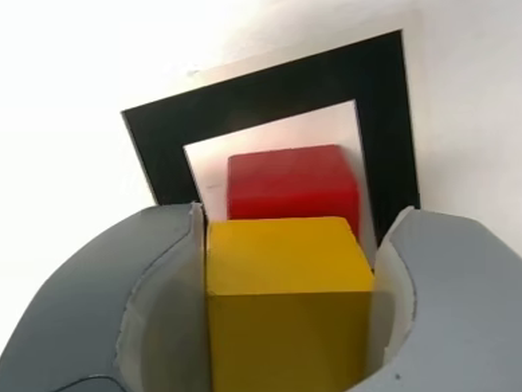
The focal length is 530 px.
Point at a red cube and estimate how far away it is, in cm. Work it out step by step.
Pixel: (293, 183)
Endpoints: (227, 191), (358, 191)
Span in the image = 358 - 227 = 131 px
Real span ≈ 4.0 cm
Depth = focal length · real span / span in the image = 530 · 4.0 / 131 = 16.2 cm
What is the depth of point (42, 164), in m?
0.201
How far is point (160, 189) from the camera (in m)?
0.203
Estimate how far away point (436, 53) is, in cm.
17.0
